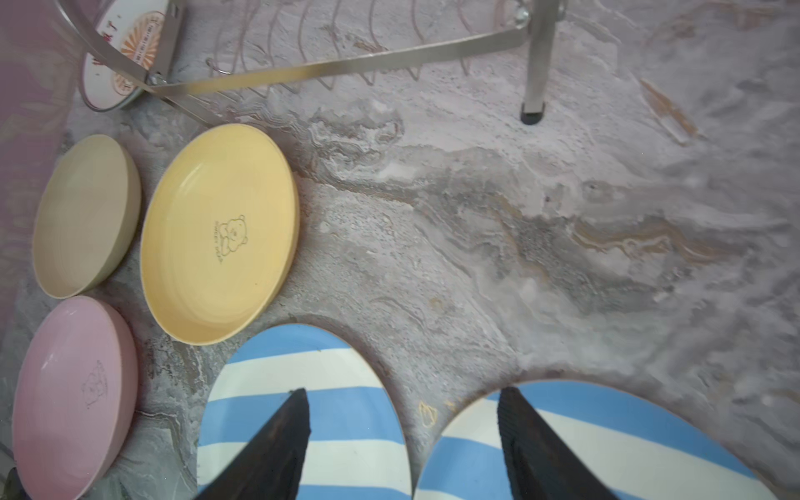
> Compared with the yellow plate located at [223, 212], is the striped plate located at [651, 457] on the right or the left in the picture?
right
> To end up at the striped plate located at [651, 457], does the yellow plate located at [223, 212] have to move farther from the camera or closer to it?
closer
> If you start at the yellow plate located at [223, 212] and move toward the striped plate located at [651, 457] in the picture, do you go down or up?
down
